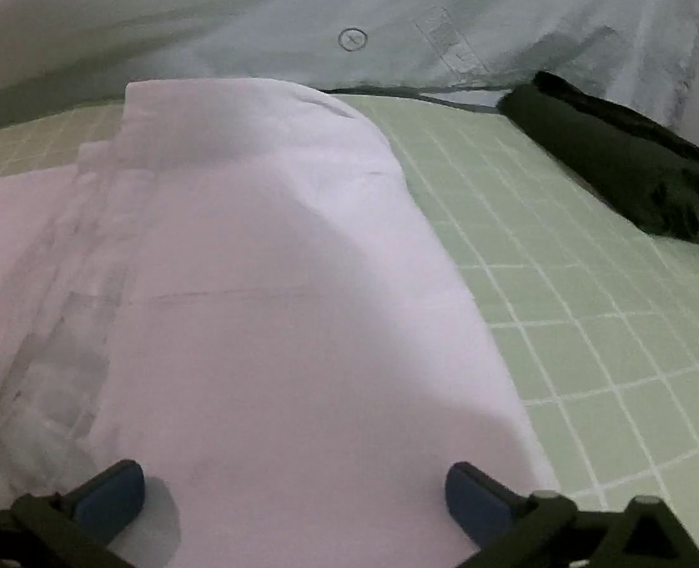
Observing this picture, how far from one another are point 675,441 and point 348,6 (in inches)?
17.70

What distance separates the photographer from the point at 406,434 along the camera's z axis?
15.3 cm

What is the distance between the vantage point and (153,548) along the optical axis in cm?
10.9

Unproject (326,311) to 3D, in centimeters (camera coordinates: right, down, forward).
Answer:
(-0.9, 1.1, 19.1)

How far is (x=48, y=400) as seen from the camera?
0.132 metres

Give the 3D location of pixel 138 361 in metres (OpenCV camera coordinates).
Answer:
(-0.079, 0.028, 0.162)

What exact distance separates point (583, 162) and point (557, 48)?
20.2 centimetres

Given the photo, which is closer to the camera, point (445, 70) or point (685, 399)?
point (685, 399)

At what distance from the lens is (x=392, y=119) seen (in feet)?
1.433

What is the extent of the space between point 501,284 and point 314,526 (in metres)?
0.174

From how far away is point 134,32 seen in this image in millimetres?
377

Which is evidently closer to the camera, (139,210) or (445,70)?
(139,210)

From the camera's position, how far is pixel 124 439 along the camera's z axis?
0.131 m

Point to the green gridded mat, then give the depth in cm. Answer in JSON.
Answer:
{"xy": [603, 307], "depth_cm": 25.5}

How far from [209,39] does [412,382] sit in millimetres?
401

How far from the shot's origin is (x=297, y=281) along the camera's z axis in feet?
0.665

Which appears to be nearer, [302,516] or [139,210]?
[302,516]

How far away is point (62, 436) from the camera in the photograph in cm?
12.4
